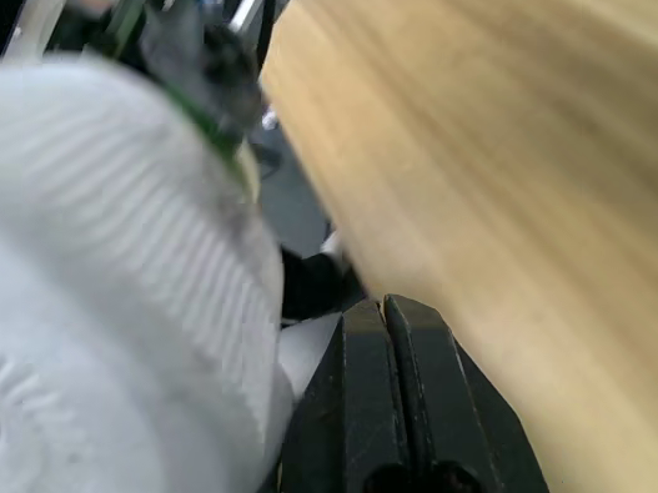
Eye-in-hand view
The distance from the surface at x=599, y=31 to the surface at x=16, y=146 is 34 centimetres.
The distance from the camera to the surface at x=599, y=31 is 30 centimetres.
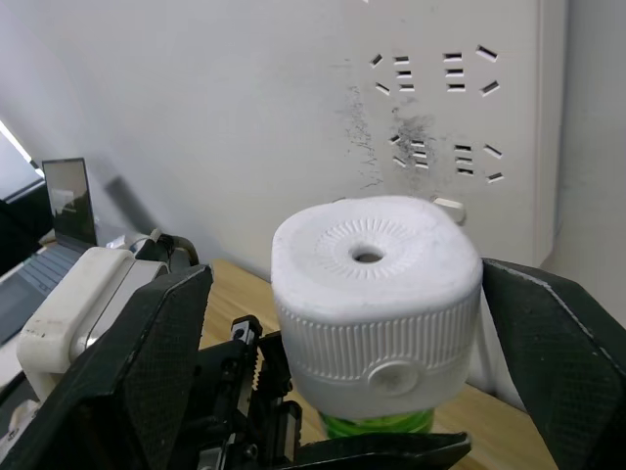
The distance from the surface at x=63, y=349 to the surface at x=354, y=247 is 9 centimetres.
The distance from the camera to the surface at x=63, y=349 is 10 centimetres.
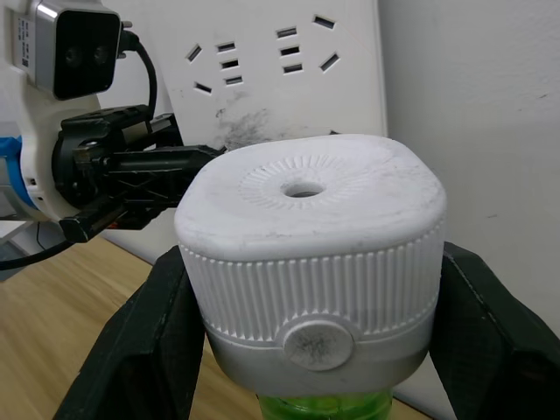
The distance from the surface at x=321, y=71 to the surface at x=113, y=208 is 12 centimetres.
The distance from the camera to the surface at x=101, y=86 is 18 centimetres.
